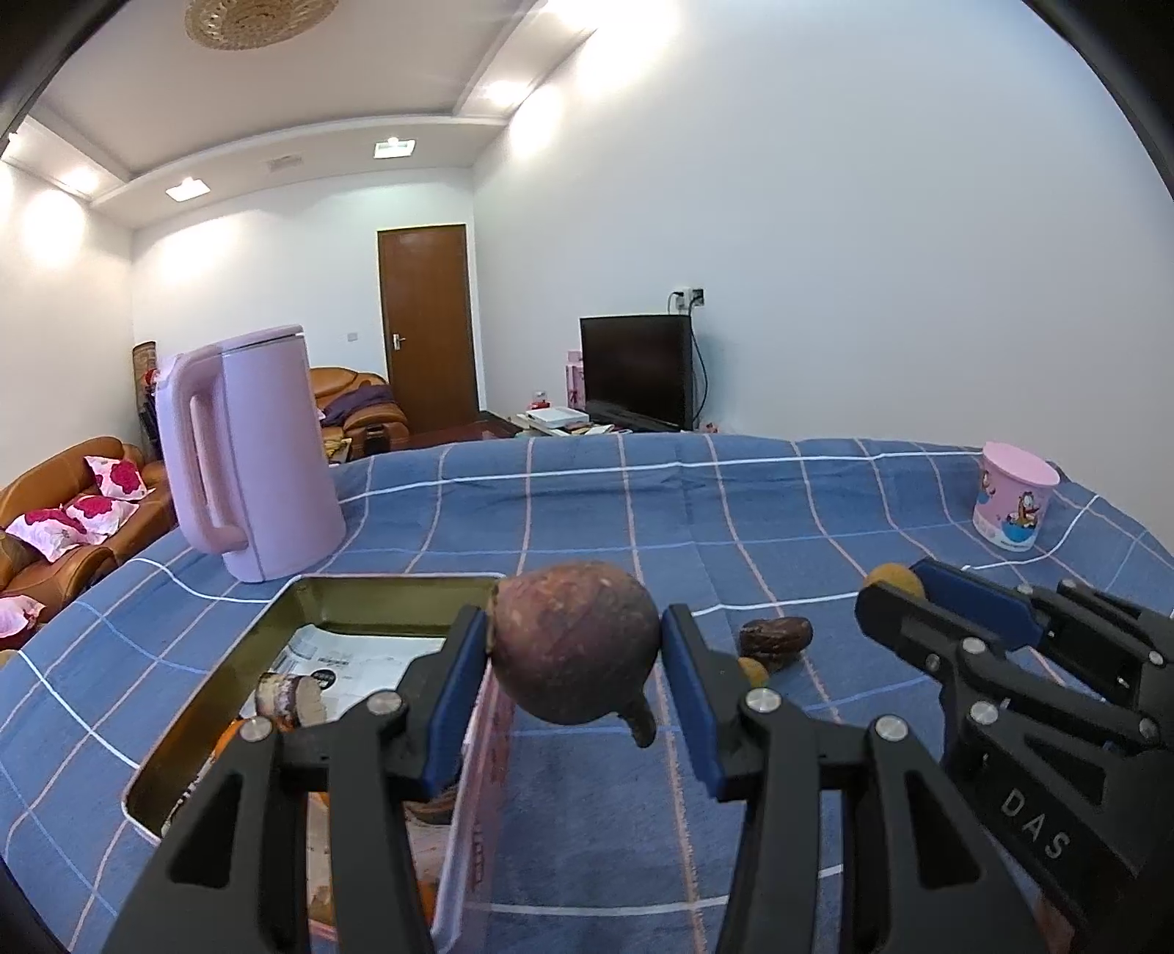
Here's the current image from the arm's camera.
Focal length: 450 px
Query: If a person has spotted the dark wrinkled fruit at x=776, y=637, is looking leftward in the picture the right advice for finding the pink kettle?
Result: yes
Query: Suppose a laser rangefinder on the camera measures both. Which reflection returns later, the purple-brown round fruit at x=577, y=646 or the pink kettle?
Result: the pink kettle
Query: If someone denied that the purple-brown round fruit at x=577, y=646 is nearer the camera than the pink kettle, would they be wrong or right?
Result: wrong
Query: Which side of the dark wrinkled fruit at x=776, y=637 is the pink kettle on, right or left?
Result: left
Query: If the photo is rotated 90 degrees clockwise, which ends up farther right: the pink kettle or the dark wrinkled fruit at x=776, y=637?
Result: the pink kettle
